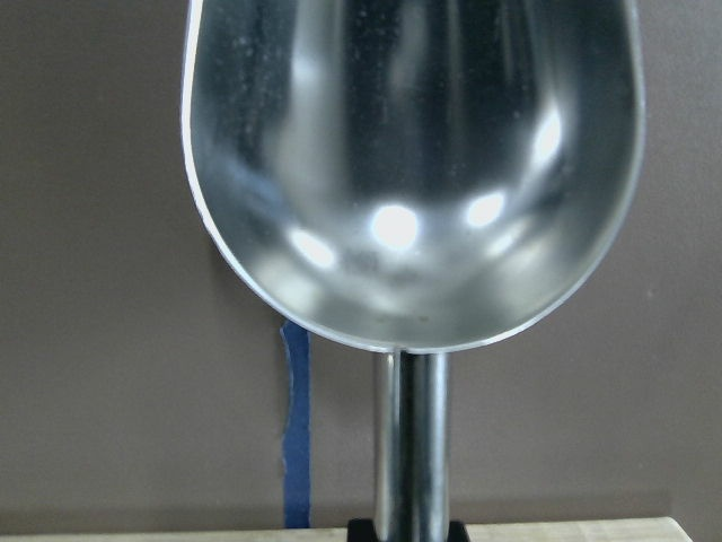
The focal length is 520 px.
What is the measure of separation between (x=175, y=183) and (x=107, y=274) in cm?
3.6

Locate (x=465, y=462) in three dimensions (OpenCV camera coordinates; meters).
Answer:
(0.037, 0.069, 0.186)

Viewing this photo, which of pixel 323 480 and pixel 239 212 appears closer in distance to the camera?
pixel 239 212

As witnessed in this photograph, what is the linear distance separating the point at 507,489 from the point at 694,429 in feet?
0.232

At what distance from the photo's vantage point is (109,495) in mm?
182

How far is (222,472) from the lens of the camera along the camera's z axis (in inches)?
7.16

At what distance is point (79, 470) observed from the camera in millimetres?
179

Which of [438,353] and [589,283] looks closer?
[438,353]

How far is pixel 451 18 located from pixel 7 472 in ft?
0.660

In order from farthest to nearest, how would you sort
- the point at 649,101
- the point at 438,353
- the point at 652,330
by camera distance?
the point at 652,330, the point at 649,101, the point at 438,353

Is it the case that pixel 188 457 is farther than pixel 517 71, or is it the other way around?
pixel 188 457

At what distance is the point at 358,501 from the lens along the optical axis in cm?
18.8

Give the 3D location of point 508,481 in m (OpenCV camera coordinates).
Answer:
(0.053, 0.077, 0.189)

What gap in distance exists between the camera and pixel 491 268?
0.127m

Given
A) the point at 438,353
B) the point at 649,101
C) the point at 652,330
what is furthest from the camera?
the point at 652,330

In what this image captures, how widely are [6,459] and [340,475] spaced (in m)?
0.114

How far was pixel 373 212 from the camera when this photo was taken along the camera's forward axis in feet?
0.435

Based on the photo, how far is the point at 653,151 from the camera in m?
0.158

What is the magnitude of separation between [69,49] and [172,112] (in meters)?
0.031

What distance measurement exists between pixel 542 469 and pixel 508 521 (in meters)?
0.025

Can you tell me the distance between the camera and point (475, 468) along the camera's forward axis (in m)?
0.187

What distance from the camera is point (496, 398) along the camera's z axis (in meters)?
0.179

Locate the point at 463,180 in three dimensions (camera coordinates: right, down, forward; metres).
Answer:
(0.026, -0.023, 0.135)
